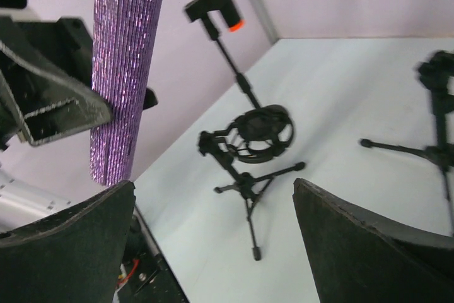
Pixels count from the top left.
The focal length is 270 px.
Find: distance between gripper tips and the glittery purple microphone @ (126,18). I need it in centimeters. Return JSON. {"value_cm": 11.0}
